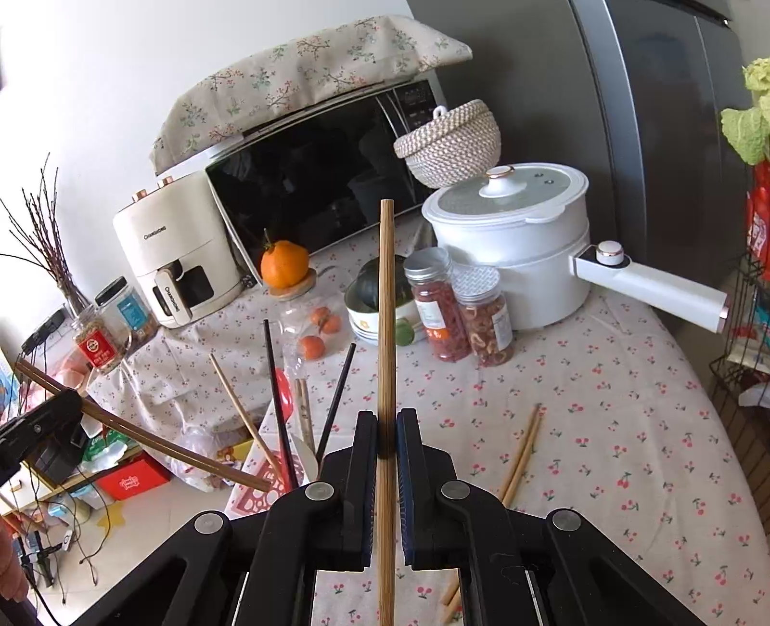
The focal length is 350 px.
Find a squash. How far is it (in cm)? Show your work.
Pixel: (284, 264)
Edge pixels: (281, 288), (287, 240)
Size in pixels = √((287 - 281)² + (288 - 240)²) = 48 px
Actual size ≈ 7.6 cm
Depth = focal length · actual size / size in pixels = 350 · 7.6 / 48 = 55.4 cm
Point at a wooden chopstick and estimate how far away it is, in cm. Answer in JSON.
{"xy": [276, 470], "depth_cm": 31.3}
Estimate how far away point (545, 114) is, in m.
0.57
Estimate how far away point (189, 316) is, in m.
0.63
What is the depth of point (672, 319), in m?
0.65
